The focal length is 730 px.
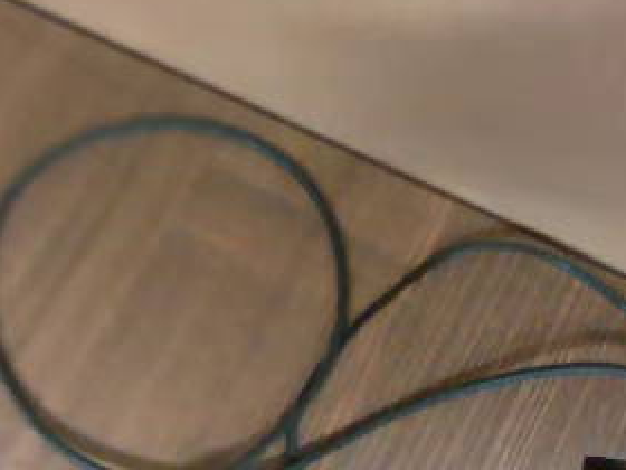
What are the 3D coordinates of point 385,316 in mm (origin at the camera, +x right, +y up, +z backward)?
(28, -32, -292)

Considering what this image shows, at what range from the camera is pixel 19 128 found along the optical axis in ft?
1.017

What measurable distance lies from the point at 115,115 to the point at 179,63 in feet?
0.120

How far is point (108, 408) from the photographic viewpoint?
0.904 feet

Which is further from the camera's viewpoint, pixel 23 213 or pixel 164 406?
pixel 23 213

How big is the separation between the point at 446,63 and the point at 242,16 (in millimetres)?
77

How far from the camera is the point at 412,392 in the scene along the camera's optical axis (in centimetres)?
28.4

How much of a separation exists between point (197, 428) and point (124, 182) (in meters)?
0.107

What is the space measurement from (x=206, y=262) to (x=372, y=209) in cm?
7.2

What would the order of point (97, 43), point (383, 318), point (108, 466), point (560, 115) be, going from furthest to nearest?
point (97, 43), point (383, 318), point (108, 466), point (560, 115)

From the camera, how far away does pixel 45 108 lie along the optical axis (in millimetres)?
314

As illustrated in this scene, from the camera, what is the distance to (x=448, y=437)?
0.916 feet

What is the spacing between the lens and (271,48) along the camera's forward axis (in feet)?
0.885

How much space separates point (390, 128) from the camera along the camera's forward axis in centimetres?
28.2

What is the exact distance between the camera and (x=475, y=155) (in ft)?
0.889

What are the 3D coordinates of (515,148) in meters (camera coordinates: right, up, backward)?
(0.068, 0.030, -0.256)

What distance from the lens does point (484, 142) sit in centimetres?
26.1

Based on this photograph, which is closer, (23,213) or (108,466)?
(108,466)

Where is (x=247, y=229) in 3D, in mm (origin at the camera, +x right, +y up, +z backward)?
(-28, 2, -300)

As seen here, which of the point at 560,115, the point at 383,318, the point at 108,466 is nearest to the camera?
the point at 560,115

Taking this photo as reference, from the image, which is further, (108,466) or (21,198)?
(21,198)

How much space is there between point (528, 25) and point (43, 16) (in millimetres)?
228

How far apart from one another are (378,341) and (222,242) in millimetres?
74
